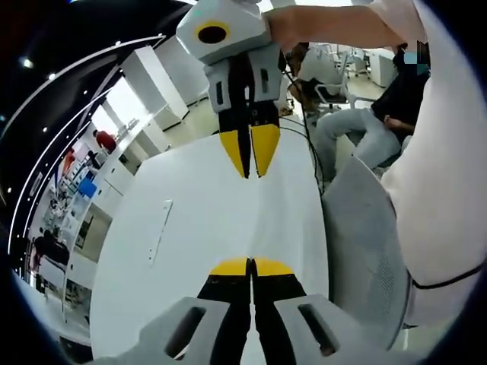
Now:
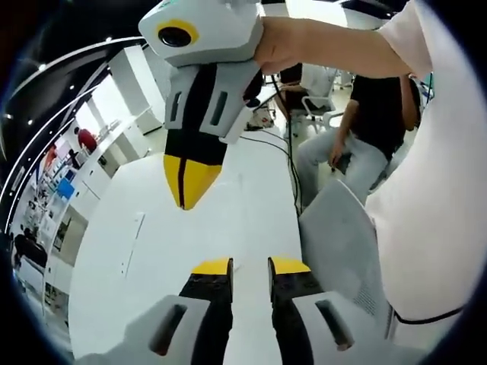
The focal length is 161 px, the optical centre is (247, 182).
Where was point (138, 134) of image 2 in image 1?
[158, 131]
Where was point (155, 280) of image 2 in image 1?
[184, 264]
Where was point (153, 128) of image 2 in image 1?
[172, 124]
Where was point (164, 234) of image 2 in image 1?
[193, 219]
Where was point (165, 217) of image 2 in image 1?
[193, 203]
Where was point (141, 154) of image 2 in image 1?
[162, 149]
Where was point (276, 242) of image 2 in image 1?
[301, 220]
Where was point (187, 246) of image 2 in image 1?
[216, 229]
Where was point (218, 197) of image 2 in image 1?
[244, 182]
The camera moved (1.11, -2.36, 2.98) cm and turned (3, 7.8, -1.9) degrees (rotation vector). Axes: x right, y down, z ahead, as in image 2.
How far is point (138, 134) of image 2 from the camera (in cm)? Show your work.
Same point in image 1: (158, 131)
Lens distortion: too large to triangulate
Estimated depth ≈ 251.5 cm
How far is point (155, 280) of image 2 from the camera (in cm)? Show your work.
Same point in image 1: (184, 264)
Lens distortion: too large to triangulate
Estimated depth ≈ 35.8 cm
